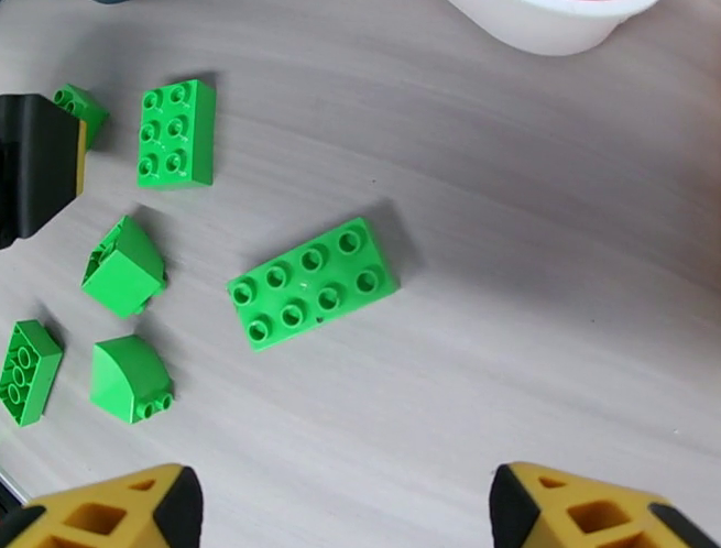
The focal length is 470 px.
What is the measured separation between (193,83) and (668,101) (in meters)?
0.217

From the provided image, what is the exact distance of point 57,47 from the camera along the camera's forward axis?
23.1 centimetres

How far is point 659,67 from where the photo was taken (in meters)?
0.160

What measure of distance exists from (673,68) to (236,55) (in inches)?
8.31

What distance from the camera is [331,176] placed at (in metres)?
0.194

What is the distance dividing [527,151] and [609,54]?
0.213 ft

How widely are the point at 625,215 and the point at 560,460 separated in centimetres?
10.8

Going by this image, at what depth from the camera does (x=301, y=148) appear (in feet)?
0.644

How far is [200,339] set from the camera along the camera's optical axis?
0.209m

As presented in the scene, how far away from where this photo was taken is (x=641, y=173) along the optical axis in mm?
165

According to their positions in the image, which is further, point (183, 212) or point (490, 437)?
point (183, 212)

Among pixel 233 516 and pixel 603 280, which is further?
pixel 233 516

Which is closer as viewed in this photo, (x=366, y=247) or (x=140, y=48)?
(x=366, y=247)

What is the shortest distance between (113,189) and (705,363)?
0.306 meters

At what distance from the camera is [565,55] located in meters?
0.170

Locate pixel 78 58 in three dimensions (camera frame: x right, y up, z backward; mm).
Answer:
(-178, 135, -226)

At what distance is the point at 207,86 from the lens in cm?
19.6

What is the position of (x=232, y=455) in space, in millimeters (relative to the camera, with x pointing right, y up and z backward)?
(-62, -89, -208)

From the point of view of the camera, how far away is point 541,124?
0.571 feet

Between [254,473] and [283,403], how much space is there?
4.3 cm

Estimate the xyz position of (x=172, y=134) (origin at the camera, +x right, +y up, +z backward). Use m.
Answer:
(-0.084, 0.062, -0.188)
